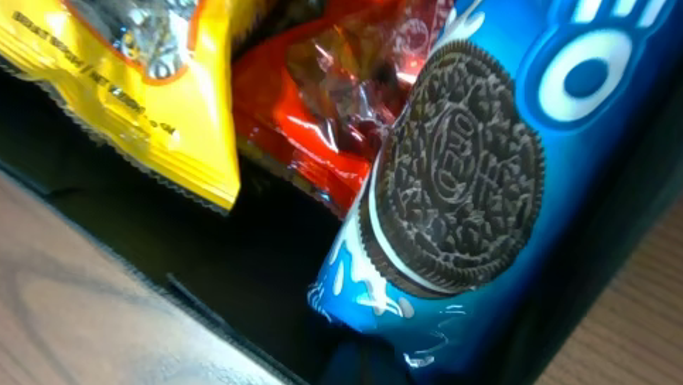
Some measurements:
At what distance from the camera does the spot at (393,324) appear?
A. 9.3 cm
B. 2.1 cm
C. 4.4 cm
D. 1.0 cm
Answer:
A
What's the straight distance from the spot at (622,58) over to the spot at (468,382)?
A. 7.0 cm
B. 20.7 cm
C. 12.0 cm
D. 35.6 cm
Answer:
A
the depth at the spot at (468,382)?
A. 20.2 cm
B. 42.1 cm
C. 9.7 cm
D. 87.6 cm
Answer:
C
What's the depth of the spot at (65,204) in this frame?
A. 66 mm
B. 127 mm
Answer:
B
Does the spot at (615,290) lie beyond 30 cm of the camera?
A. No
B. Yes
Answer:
A
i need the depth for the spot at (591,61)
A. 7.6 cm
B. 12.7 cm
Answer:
A
